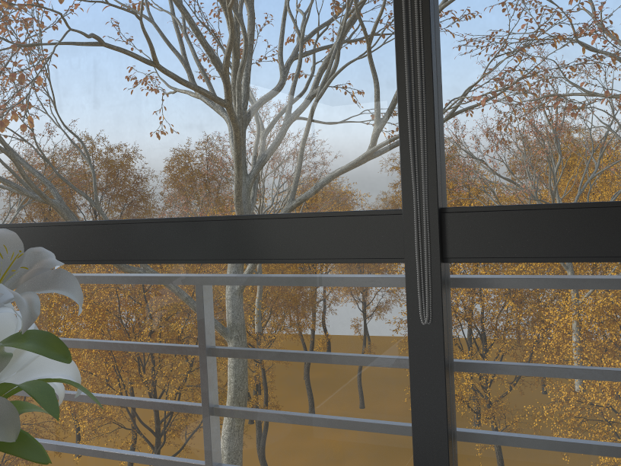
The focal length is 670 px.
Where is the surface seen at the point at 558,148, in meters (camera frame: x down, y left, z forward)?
(-3.97, -11.56, 31.66)

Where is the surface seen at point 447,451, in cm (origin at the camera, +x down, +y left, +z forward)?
(37, -23, 115)

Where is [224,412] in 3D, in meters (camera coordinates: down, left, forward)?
(1.26, 0.61, 4.78)

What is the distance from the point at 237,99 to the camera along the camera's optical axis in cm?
1349

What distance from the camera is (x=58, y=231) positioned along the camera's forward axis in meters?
1.47

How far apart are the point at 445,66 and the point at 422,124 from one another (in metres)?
2.03

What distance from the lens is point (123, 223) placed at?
141 cm

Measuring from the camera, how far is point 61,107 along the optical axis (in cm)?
357

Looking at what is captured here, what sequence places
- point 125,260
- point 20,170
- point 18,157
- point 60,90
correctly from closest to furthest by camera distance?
point 125,260 → point 60,90 → point 20,170 → point 18,157

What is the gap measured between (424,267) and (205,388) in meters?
3.92

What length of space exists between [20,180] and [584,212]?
44.3 feet

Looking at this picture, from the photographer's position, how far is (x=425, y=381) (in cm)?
115

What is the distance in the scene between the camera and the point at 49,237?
149cm

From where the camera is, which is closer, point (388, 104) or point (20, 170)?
point (388, 104)

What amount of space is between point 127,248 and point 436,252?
2.14 ft

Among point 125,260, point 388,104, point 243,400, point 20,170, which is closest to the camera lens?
point 125,260

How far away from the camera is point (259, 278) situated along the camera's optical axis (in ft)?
16.7

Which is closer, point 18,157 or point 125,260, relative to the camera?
point 125,260

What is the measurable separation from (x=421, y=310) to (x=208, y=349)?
4.09 m

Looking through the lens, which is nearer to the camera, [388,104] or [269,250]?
[269,250]

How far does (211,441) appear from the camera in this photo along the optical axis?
15.1ft

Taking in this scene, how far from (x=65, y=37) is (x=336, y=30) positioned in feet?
4.79

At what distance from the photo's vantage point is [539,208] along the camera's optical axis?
1.08m
